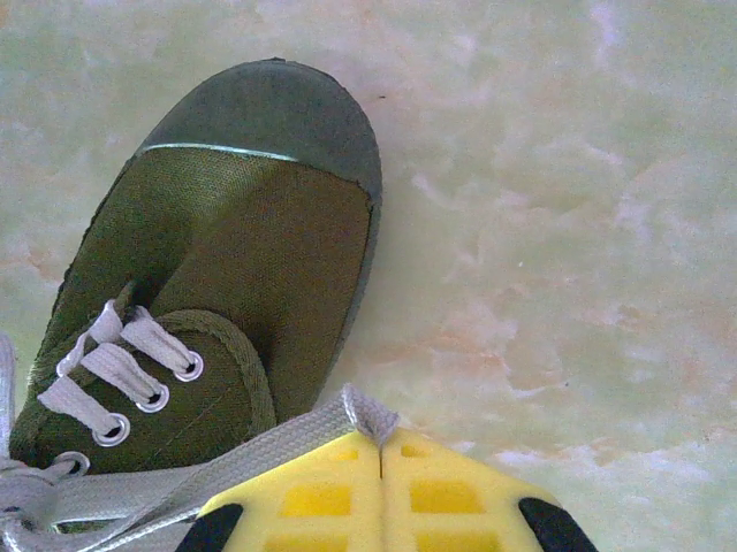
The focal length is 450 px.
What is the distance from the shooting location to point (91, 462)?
11.1 cm

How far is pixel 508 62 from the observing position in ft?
0.599

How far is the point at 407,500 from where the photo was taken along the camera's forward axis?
6.5cm

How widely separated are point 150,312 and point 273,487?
83mm

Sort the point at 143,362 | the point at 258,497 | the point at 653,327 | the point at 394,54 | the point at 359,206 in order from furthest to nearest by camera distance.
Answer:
the point at 394,54, the point at 653,327, the point at 359,206, the point at 143,362, the point at 258,497

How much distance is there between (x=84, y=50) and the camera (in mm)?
202

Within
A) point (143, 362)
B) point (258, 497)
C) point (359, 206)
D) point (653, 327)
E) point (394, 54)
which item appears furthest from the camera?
point (394, 54)

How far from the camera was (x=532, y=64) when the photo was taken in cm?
18.1

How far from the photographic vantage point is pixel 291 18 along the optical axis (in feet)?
0.637

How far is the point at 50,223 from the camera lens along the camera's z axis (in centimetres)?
19.3

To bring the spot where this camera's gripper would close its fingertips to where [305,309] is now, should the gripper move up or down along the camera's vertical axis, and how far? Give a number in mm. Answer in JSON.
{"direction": "up", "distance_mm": 26}

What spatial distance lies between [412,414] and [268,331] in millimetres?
68

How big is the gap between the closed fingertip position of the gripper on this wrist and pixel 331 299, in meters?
0.057

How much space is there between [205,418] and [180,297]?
3.6 centimetres

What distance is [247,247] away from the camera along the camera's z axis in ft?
0.449

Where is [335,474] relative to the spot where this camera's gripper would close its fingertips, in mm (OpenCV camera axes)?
(-8, -5, -21)

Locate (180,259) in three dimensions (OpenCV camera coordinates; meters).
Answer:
(-0.061, -0.006, 0.142)

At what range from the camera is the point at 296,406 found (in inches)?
5.30

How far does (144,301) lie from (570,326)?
0.149m

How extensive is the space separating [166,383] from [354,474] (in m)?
0.072

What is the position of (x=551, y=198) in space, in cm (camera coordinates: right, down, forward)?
(7.0, -3.1, 17.4)

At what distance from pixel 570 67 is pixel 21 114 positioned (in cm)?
24.1

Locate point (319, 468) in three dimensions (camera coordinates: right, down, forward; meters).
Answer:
(-0.009, 0.032, 0.074)

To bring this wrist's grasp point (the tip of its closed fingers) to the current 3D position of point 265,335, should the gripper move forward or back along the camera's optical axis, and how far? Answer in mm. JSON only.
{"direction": "forward", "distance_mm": 42}

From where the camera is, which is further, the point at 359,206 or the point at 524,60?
the point at 524,60

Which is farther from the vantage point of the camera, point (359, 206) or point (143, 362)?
point (359, 206)

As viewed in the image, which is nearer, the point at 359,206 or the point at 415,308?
the point at 359,206
